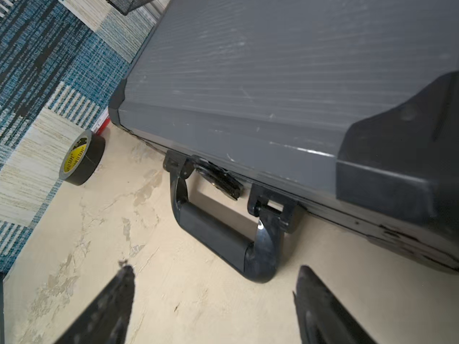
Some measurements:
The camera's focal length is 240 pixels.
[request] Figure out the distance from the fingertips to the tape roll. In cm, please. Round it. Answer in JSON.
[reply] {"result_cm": 45}
